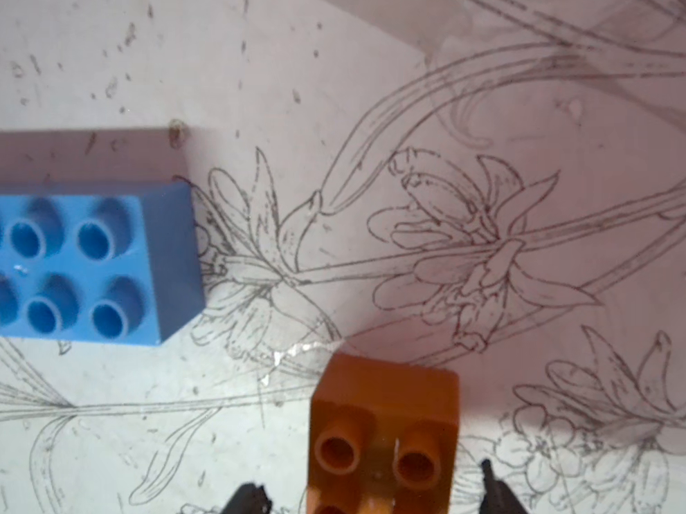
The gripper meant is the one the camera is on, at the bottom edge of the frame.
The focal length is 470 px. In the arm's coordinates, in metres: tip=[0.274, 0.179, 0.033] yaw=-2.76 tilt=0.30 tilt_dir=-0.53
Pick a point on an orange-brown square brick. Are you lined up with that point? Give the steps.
Orange-brown square brick: at (383, 458)
Spot straight below the gripper: (378, 493)
Offset right in the image ~ 0.001 m
Offset up in the image ~ 0.007 m
Image right, in the arm's axes = (cos(yaw), sin(yaw)) = (cos(-2.76), sin(-2.76)) = (-0.928, -0.372)
Image up, in the arm's axes = (-sin(yaw), cos(yaw)) = (0.372, -0.928)
Move = offset right * image right + offset up * image up = 0.001 * (-0.928, -0.372) + 0.007 * (0.372, -0.928) = (0.002, -0.007) m
Target = tip + move = (0.274, 0.179) + (0.002, -0.007) = (0.276, 0.172) m
Length of the move = sqrt(0.002**2 + (-0.007)**2) = 0.007 m
Lined up (within 0.02 m)? 0.007 < 0.02, so yes
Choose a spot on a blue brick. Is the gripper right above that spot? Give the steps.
Blue brick: at (41, 263)
Spot straight below the gripper: (378, 493)
Offset right in the image ~ -0.074 m
Offset up in the image ~ 0.043 m
Image right, in the arm's axes = (cos(yaw), sin(yaw)) = (cos(-2.76), sin(-2.76)) = (-0.928, -0.372)
Image up, in the arm's axes = (-sin(yaw), cos(yaw)) = (0.372, -0.928)
Move = offset right * image right + offset up * image up = -0.074 * (-0.928, -0.372) + 0.043 * (0.372, -0.928) = (0.085, -0.012) m
Target = tip + move = (0.274, 0.179) + (0.085, -0.012) = (0.359, 0.167) m
Length of the move = sqrt(0.085**2 + (-0.012)**2) = 0.086 m
Lined up (within 0.02 m)? 0.086 >= 0.02, so no
